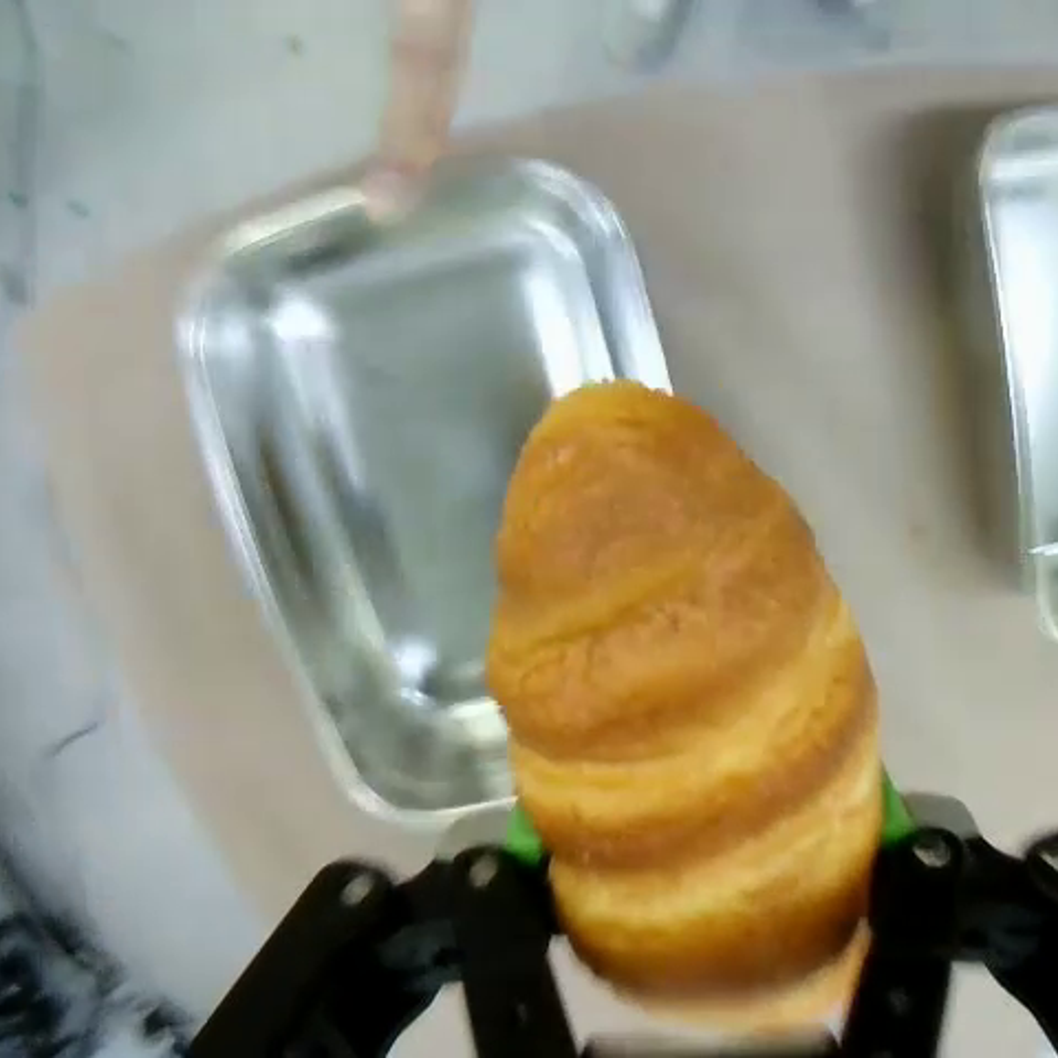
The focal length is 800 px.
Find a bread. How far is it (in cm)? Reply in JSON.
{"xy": [679, 677], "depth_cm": 9.4}
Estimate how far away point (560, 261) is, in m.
0.249
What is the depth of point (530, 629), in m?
0.101
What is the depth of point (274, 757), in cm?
29.3
